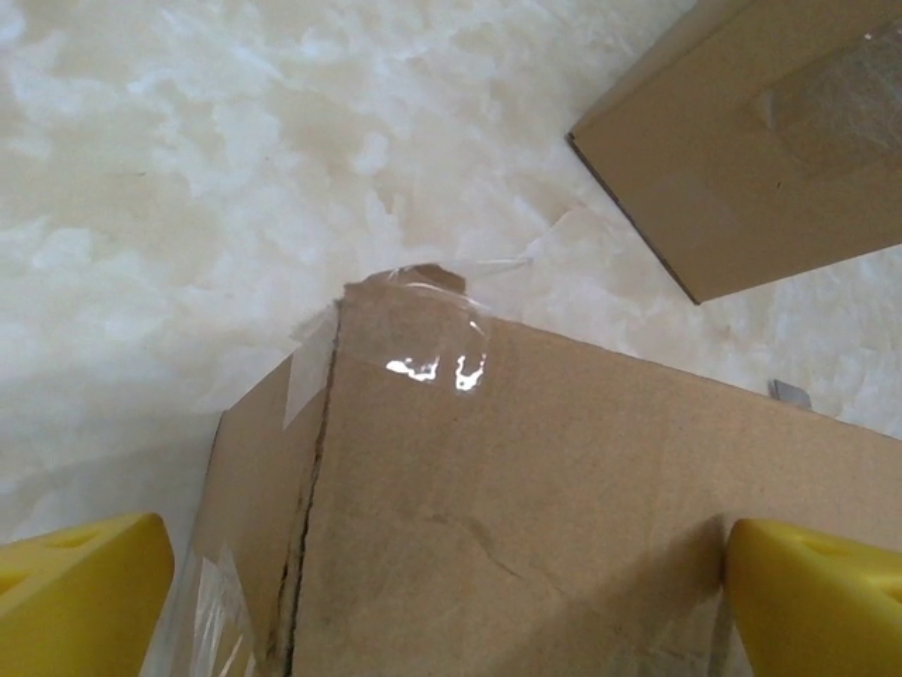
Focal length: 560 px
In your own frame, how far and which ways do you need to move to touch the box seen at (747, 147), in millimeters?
right 142 mm; up 41 mm; forward 205 mm
